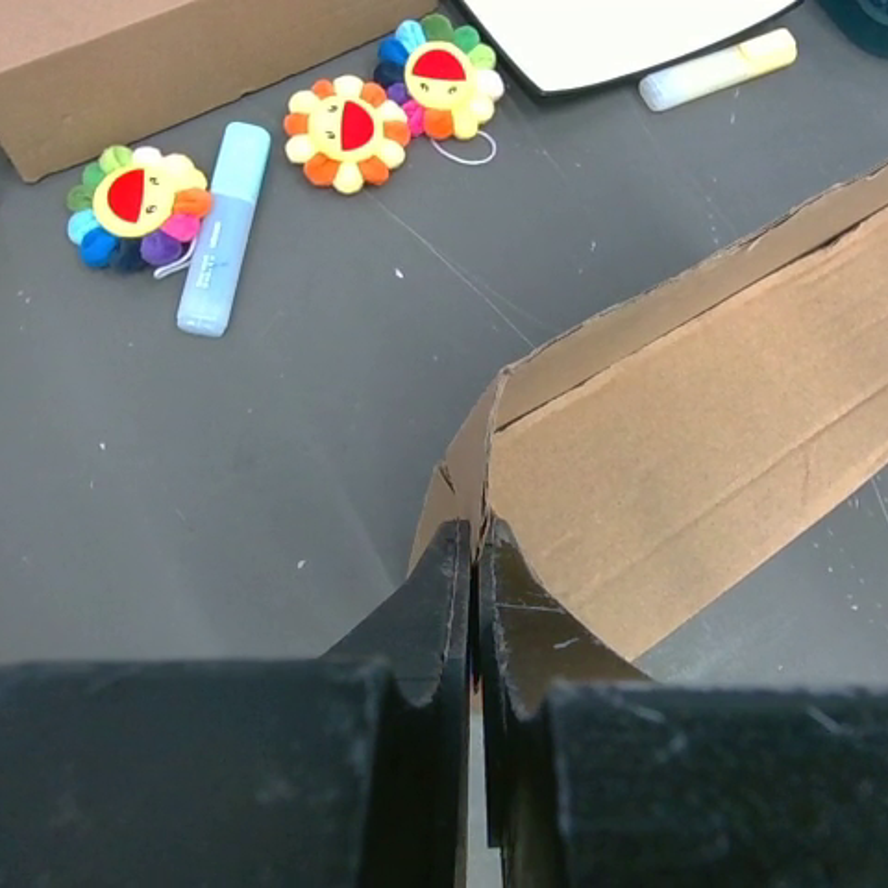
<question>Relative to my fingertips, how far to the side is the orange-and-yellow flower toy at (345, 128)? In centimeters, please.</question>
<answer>7.1 left</answer>
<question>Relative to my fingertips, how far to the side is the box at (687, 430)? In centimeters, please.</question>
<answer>5.3 right</answer>
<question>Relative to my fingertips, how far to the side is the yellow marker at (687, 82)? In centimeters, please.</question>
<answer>12.9 right</answer>
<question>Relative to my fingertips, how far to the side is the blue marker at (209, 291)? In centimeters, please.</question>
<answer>12.9 left</answer>
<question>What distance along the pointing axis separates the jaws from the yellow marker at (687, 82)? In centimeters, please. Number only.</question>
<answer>37.9</answer>
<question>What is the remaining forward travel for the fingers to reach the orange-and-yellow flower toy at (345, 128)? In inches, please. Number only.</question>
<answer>11.5</answer>
